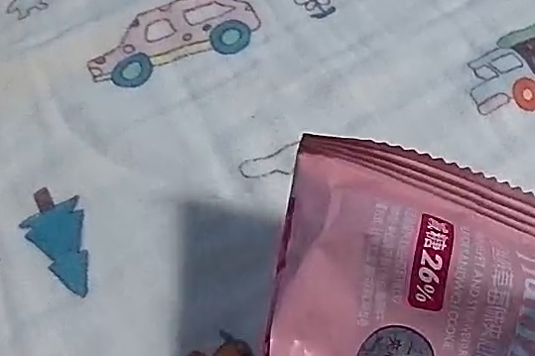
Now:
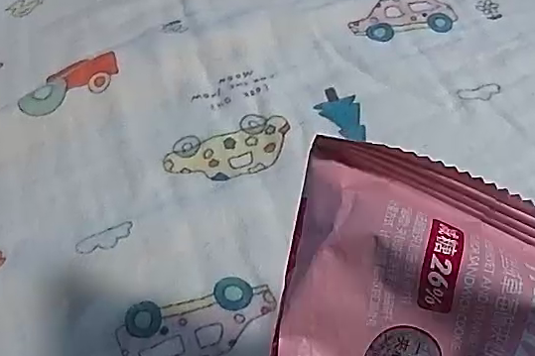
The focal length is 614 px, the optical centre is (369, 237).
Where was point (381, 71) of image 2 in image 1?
[122, 144]
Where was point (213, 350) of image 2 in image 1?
out of view
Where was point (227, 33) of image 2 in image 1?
out of view
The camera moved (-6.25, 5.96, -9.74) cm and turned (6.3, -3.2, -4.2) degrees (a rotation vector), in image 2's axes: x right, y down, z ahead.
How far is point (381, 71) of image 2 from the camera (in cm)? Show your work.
Match in image 1: (122, 144)
Lens distortion: too large to triangulate
Depth by eye ≈ 26.1 cm
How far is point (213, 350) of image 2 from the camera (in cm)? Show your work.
Match in image 1: out of view, so can't triangulate
Depth by eye ≈ 19.2 cm
